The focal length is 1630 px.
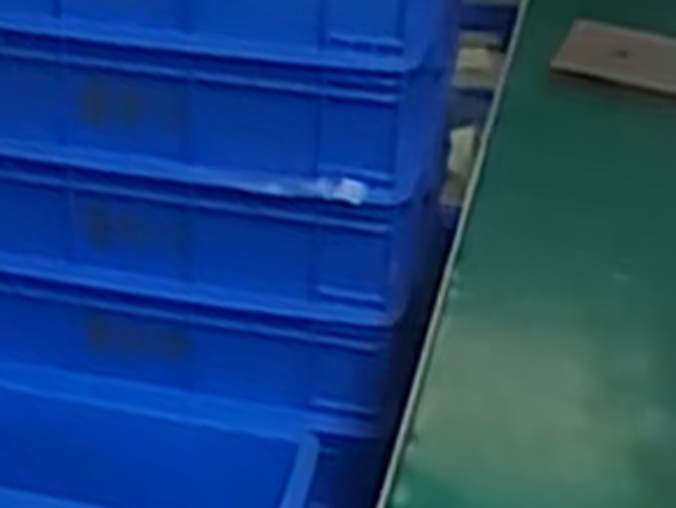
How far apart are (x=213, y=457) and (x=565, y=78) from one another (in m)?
0.564

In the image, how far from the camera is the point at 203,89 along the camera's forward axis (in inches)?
44.07

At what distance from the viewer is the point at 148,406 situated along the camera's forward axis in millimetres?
1257

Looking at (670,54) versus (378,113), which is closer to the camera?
(670,54)

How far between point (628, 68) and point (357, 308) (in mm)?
438

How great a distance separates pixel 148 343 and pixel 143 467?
110 millimetres

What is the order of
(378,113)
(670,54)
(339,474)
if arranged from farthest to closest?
(339,474), (378,113), (670,54)

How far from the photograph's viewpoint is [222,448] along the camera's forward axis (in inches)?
49.37

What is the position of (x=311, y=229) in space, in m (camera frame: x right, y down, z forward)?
(-0.019, -0.017, 1.155)

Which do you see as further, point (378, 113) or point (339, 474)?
point (339, 474)

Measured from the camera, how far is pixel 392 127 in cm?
112.2

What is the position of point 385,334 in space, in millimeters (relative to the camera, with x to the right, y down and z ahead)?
(35, 59, 1210)

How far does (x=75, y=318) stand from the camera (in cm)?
124.1

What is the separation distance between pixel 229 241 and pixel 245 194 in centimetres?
4.0

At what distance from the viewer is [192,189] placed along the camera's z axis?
1152mm

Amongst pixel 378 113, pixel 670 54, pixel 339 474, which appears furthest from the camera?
pixel 339 474

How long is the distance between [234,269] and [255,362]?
7.9 centimetres

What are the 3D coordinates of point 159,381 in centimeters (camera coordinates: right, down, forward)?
(-13.6, 9.7, 124.5)

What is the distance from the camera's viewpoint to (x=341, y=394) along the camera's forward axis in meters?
1.229

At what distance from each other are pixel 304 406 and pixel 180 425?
0.101 metres

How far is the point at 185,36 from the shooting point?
1105mm

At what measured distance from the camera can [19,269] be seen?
1.221 metres
